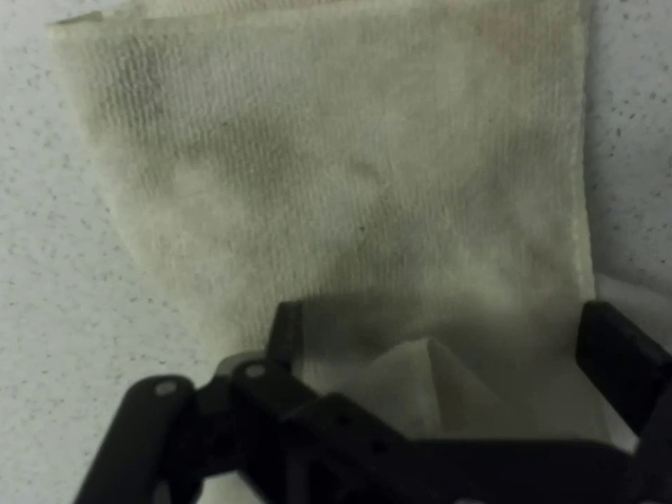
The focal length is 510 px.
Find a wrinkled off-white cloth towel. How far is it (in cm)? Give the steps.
Location: (334, 142)
Endpoints: (115, 219), (586, 219)
Apparent size = 586 - 115 = 471 px
Physical size ≈ 15.6 cm
Distance from the camera = focal length × physical size / apparent size = 510 × 15.6 / 471 = 16.9 cm
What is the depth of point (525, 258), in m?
0.17
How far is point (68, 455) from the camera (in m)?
0.22
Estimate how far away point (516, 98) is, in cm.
15.7
